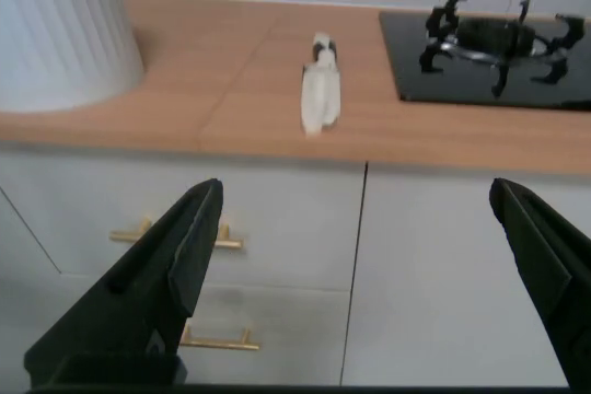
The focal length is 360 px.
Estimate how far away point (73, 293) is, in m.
0.566
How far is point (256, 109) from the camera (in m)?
0.374
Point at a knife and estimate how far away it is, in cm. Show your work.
Pixel: (321, 82)
Opposite edges: (302, 84), (339, 84)
Size in the image = 339 − 302 = 37 px
True size ≈ 4.2 cm
Depth = focal length × true size / size in the image = 360 × 4.2 / 37 = 40.9 cm
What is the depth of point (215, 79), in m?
0.430
